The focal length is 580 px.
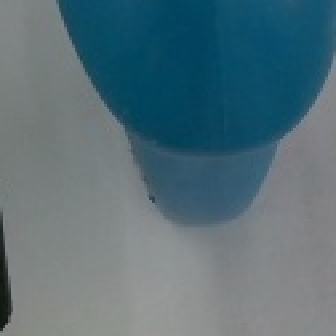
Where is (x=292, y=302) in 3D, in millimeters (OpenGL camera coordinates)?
(52, -56, -237)

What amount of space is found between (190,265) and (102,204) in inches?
1.79

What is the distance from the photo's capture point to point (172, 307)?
0.24 m

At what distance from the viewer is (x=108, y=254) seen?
246 mm

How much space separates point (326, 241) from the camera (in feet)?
0.79

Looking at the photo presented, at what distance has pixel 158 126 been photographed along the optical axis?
4.06 inches

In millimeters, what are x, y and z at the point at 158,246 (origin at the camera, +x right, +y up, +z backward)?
(-3, -33, -245)

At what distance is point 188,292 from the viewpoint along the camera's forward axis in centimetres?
24.1

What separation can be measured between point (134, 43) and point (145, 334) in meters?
0.17

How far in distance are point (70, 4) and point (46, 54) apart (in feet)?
0.56

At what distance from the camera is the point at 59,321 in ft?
0.79

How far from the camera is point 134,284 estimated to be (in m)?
0.24

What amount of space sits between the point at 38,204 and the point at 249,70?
17.2 cm

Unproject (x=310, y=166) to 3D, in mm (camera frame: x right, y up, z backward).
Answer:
(62, 1, -248)

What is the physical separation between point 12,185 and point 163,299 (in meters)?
0.08

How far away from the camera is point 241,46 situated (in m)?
0.09

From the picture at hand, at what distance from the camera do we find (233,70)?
0.10m
